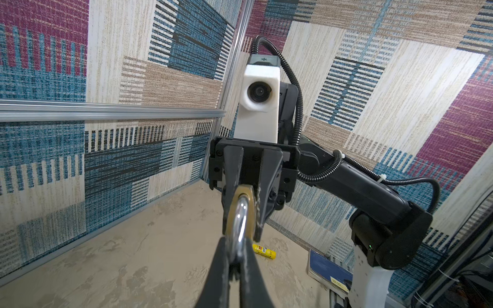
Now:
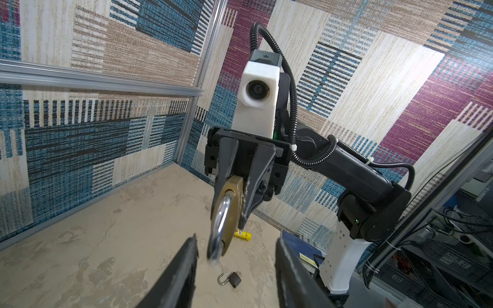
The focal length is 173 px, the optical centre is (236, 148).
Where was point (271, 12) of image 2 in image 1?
[286, 35]
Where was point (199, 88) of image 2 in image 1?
[222, 109]
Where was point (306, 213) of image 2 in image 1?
[336, 232]
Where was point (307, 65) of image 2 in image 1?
[326, 79]
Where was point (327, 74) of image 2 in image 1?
[348, 87]
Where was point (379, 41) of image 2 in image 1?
[403, 50]
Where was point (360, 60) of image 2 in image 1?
[383, 70]
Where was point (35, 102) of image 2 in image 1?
[93, 132]
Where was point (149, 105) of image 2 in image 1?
[178, 128]
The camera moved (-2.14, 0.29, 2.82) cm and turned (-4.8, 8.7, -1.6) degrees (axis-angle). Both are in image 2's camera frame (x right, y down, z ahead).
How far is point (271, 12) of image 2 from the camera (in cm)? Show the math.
Match in image 1: (286, 35)
Lens distortion: small, but non-square pixels can throw off triangulation
Depth by eye ≈ 65.6 cm
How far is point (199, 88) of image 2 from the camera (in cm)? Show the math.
Match in image 1: (222, 109)
Lens distortion: small
With the camera's turn undone = (222, 109) rotated by (4.8, -8.7, 1.6) degrees = (196, 91)
Disparity in x = 196 − 199 = -3 px, too small to triangulate
Depth by eye ≈ 81.1 cm
